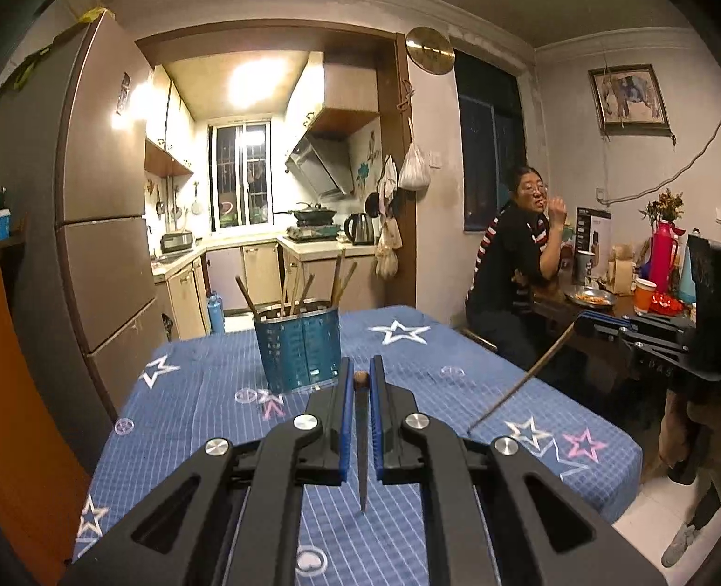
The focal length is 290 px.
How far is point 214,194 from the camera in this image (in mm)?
2951

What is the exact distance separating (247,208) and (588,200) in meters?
3.475

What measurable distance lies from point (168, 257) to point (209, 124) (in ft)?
5.806

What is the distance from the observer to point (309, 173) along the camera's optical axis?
2525 mm

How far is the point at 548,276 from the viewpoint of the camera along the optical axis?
945 mm

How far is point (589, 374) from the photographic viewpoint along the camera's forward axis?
99.8 centimetres

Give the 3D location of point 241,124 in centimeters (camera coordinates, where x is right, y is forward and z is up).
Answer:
(-143.2, 279.6, 203.7)

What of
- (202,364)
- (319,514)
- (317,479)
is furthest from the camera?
(202,364)

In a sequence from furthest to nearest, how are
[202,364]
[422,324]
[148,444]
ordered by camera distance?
[422,324]
[202,364]
[148,444]

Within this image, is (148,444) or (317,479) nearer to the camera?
(317,479)

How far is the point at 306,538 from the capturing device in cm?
20.5

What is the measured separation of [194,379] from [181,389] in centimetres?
4.3

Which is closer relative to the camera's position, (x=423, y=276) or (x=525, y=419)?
(x=525, y=419)

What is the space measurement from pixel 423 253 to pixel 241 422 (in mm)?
1322

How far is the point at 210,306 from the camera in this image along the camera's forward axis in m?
2.396

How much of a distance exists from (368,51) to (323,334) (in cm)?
180.4

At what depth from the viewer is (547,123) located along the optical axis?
1.619 metres

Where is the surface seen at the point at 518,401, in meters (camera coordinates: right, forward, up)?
(0.260, 0.394, -0.177)

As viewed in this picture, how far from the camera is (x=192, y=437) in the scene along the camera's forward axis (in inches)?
13.39

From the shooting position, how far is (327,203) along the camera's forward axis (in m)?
2.723

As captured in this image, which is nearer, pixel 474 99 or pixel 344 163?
pixel 474 99

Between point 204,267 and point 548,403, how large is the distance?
2.919 meters

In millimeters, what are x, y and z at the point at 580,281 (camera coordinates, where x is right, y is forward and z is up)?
(979, 997, 55)
